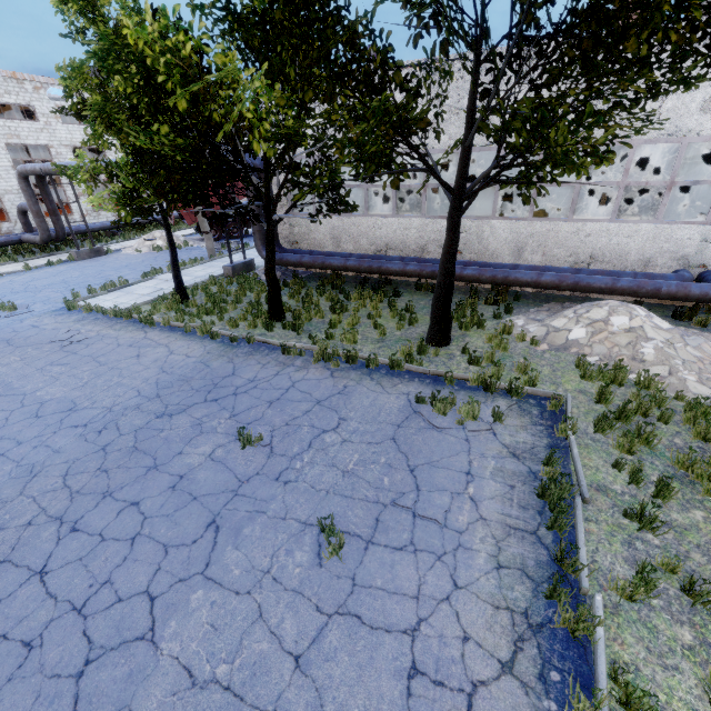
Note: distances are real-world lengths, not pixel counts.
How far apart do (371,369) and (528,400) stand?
3746 millimetres

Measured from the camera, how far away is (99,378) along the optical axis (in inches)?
366

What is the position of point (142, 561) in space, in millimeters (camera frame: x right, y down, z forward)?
(-2915, 2824, 4871)

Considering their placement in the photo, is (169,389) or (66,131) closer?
(169,389)

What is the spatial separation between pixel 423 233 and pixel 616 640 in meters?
14.0

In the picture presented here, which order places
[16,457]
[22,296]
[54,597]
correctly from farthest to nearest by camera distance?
[22,296], [16,457], [54,597]

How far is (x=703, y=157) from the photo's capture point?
15.1 meters

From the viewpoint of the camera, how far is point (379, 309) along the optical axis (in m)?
13.2

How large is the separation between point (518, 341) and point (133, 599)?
398 inches

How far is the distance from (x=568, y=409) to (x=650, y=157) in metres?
24.5

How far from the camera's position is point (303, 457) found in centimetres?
654

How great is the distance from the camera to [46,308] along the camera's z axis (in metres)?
14.4

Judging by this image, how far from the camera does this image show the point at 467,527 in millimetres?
5191

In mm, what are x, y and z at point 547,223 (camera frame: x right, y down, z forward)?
(7122, -4892, 13211)

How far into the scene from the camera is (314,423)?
7.39 m

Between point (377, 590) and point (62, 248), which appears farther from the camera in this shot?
point (62, 248)

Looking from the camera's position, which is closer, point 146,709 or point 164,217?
point 146,709

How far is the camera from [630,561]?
468cm

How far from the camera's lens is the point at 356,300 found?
45.9 ft

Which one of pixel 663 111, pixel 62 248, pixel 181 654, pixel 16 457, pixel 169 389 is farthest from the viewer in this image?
pixel 62 248

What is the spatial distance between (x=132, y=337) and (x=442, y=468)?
10613mm

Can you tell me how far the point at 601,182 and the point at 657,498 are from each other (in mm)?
11051

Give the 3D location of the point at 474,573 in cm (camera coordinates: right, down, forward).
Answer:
(154, 282, 460)
